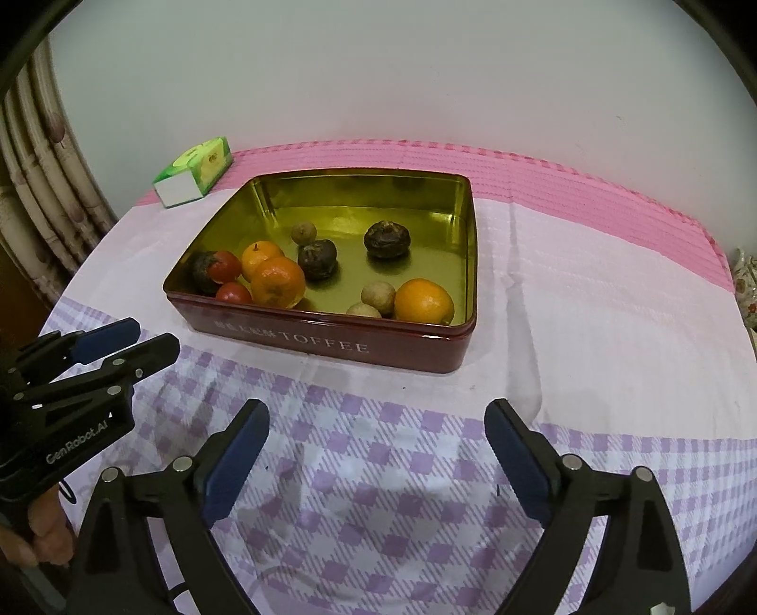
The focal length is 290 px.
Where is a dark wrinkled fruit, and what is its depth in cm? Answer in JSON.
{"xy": [387, 240], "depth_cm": 23.5}
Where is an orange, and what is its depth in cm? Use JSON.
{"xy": [421, 300], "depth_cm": 18.1}
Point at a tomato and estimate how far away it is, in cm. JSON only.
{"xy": [232, 291], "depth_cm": 20.8}
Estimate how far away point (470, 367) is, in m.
0.187
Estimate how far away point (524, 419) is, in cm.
15.7
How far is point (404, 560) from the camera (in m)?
0.121
